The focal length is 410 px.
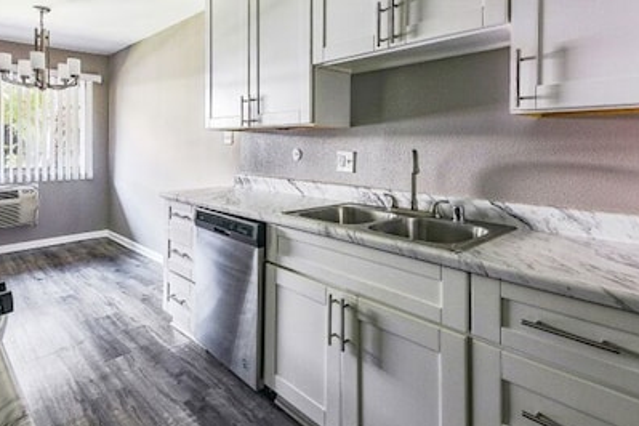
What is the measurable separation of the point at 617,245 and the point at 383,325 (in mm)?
835

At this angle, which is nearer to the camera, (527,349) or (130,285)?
(527,349)

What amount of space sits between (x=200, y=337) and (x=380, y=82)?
5.91 ft

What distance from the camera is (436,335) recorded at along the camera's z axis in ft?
4.67

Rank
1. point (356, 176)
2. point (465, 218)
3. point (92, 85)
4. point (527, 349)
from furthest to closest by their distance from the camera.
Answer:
1. point (92, 85)
2. point (356, 176)
3. point (465, 218)
4. point (527, 349)

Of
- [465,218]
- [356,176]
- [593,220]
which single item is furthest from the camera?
[356,176]

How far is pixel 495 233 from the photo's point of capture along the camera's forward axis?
1631 mm

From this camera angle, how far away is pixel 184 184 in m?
3.85

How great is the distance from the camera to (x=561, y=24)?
4.30 feet

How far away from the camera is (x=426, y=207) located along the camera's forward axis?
2049 mm

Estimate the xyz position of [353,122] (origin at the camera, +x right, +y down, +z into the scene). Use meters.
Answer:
(0.18, -0.53, 2.32)

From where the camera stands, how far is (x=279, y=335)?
202 centimetres

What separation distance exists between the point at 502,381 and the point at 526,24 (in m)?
1.12

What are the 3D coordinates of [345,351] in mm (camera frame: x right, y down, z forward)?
(89, 532, 1714)

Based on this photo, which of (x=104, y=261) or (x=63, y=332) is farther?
(x=104, y=261)

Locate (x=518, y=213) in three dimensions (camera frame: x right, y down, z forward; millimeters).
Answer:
(805, -11, 1784)

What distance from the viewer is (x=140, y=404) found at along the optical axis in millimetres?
2071

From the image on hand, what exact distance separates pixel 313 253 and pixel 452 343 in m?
0.64

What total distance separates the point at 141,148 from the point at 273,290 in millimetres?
3189

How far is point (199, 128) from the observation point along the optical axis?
360 cm

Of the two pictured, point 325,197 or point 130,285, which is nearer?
point 325,197

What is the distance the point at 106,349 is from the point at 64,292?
122 cm

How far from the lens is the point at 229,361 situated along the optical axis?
2.29 metres
